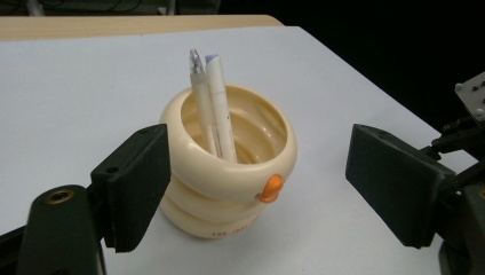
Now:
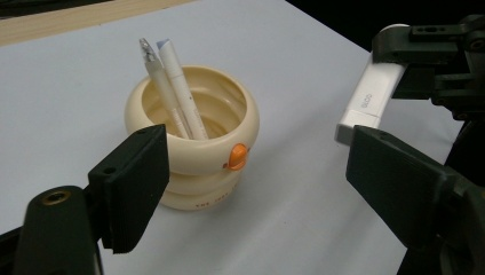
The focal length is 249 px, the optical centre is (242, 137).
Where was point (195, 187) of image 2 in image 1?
[217, 213]
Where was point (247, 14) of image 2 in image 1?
[283, 47]
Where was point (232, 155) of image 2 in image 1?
[268, 185]
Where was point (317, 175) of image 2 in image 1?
[341, 222]
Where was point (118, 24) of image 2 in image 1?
[160, 37]
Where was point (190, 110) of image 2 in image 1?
[225, 130]
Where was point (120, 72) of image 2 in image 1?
[154, 82]
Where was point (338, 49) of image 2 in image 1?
[369, 95]
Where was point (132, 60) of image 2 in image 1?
[167, 72]
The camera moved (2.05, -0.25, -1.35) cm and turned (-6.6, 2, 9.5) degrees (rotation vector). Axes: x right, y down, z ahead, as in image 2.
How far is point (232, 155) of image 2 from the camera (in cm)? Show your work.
Same point in image 1: (268, 185)
Lens distortion: small
Without the rotation = (268, 185) rotated by (6.6, -2, -9.5) degrees = (264, 152)
Shift in x = 264 - 232 = 32 px
Pixels from centre = 264 - 242 = 22 px
Depth = (focal length · move right - pixels from centre · move ahead) / shift = (249 · 2.05 - 22 · (-1.35)) / 32 = (510.45 - (-29.7)) / 32 = 540.15 / 32 = 16.9 cm
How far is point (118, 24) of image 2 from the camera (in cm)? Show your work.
Same point in image 1: (160, 37)
Lens distortion: small
Without the rotation = (160, 37) rotated by (6.6, -2, -9.5) degrees = (127, 17)
Shift in x = 127 - 118 = 9 px, too small to triangulate
Depth ≈ 38.7 cm
